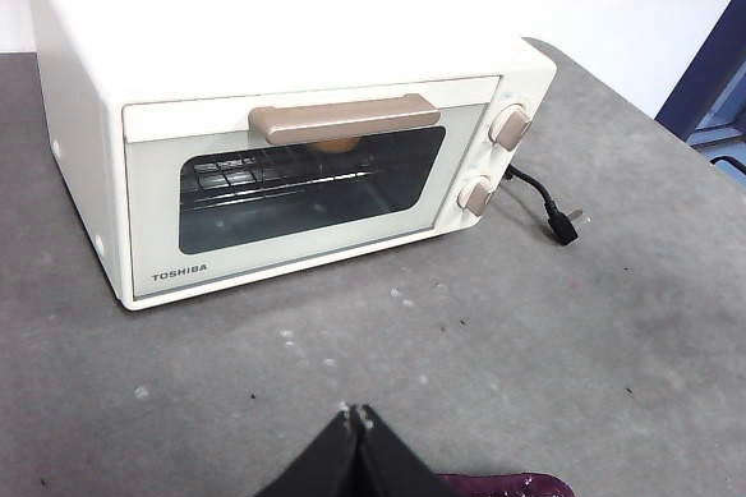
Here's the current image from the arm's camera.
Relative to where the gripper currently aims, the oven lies 46 mm to the left and 42 mm up.
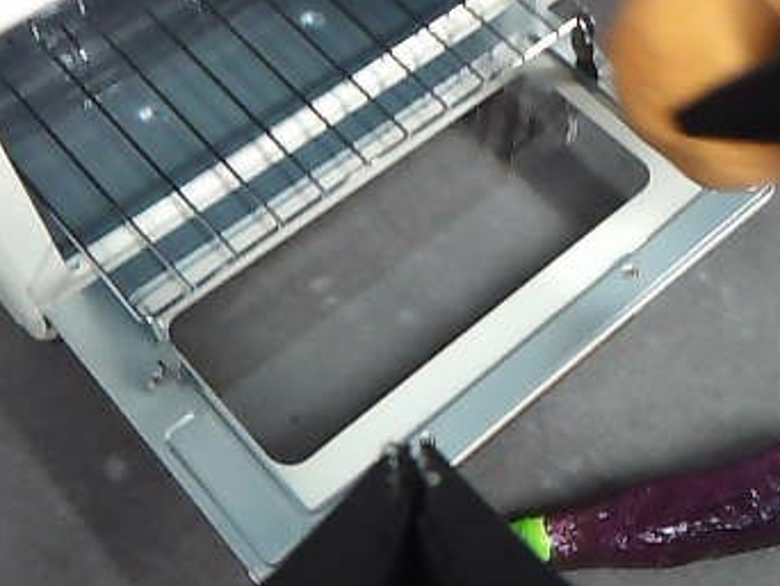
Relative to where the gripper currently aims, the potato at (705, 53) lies 93 mm to the right and 20 mm up.
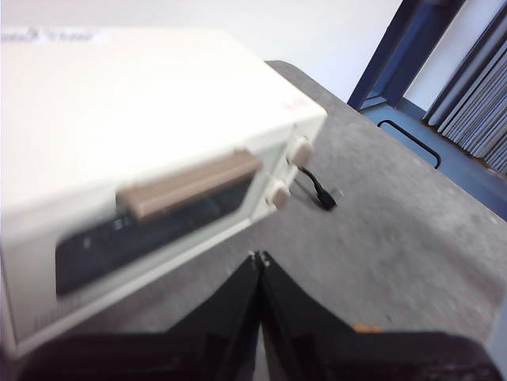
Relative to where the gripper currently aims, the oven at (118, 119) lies 116 mm to the left and 22 mm up.
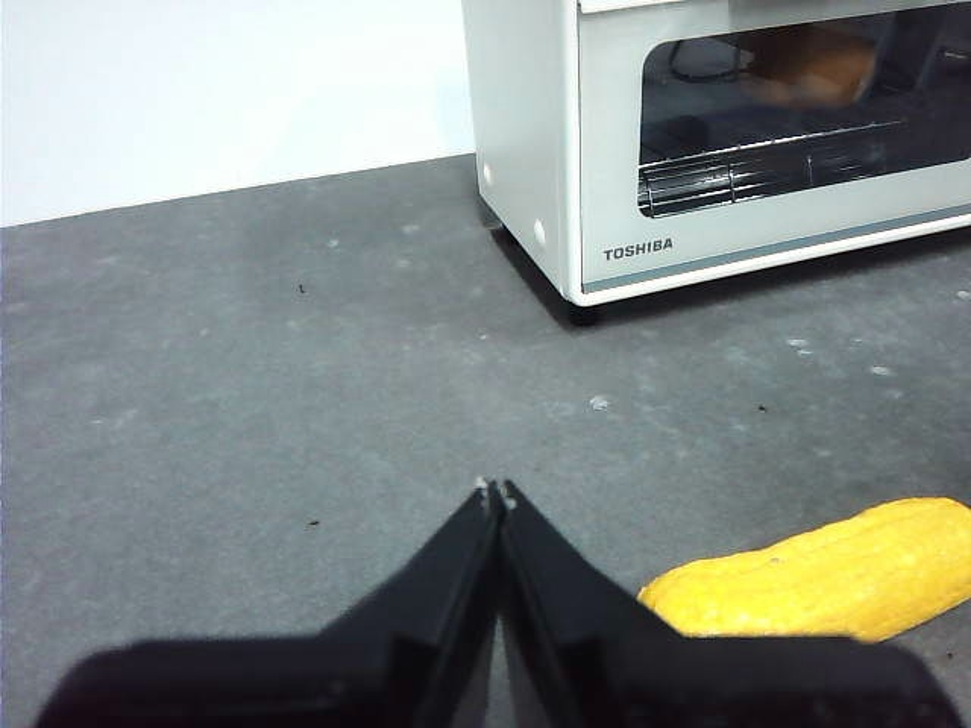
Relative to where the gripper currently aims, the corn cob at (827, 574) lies 96 mm to the right and 58 mm down.
